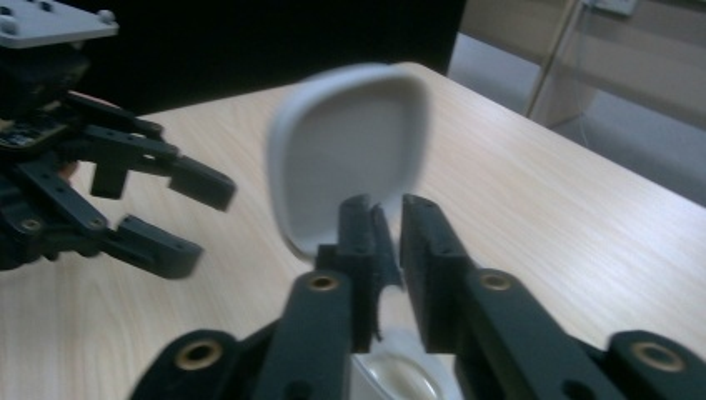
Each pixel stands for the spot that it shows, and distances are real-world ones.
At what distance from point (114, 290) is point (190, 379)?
0.257m

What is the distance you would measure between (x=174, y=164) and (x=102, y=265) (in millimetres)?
119

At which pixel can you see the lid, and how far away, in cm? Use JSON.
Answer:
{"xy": [350, 167], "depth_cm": 15.1}

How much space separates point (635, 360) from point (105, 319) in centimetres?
28.5

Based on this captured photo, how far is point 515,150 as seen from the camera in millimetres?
437

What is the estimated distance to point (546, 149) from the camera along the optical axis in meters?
0.446

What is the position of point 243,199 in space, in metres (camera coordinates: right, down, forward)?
(-0.101, 0.000, 0.339)

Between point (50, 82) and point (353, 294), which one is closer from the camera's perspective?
point (353, 294)

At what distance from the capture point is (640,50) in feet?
4.076

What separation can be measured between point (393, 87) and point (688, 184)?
73.63 inches

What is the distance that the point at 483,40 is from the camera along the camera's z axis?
1.689 metres

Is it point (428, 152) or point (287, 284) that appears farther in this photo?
point (428, 152)

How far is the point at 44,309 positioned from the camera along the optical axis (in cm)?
24.3

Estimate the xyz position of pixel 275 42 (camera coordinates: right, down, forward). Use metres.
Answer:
(-0.166, -0.341, 0.784)

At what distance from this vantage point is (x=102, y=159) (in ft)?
0.670

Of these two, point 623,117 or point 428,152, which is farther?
point 623,117

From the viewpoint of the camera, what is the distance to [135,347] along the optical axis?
0.228 m

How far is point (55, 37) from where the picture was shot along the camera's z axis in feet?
0.539
